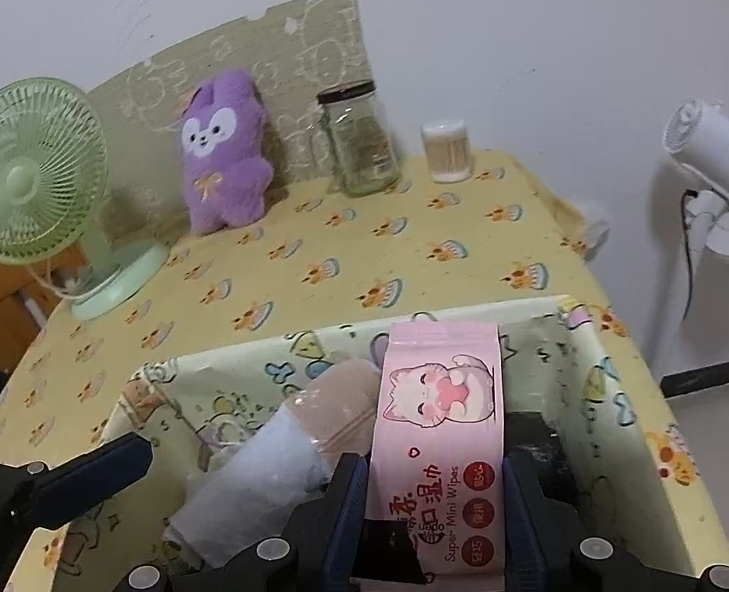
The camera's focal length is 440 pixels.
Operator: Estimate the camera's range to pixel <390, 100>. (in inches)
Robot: I'd estimate 23.3 in.
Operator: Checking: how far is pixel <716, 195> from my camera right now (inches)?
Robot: Pixel <716, 195> sits about 17.9 in away.
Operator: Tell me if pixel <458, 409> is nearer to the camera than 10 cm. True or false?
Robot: false
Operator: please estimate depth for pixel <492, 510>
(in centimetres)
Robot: Its depth is about 10.3 cm.
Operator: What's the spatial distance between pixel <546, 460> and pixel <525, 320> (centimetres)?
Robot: 5.2 cm
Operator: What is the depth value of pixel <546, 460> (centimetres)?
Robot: About 13.1 cm from the camera.
